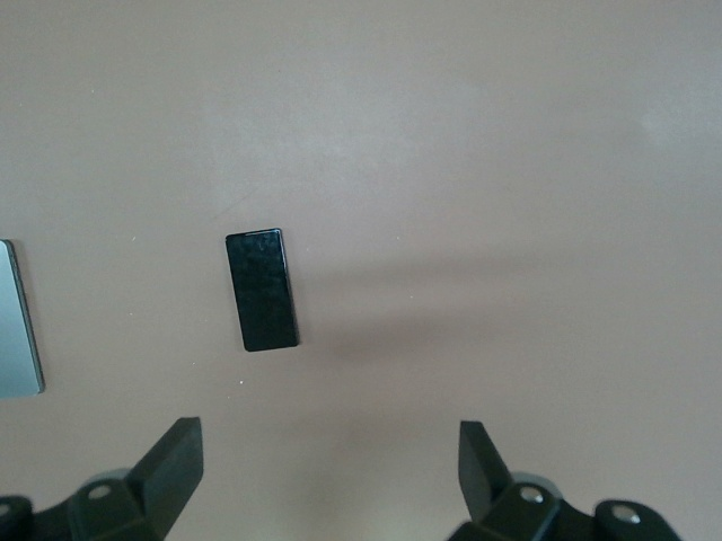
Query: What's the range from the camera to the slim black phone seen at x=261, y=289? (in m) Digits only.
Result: 0.566
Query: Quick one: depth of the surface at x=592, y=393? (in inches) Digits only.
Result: 23.8
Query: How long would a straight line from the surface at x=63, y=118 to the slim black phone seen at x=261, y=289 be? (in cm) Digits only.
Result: 32.1
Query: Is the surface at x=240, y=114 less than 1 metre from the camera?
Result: yes
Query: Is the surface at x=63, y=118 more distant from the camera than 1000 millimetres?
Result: no
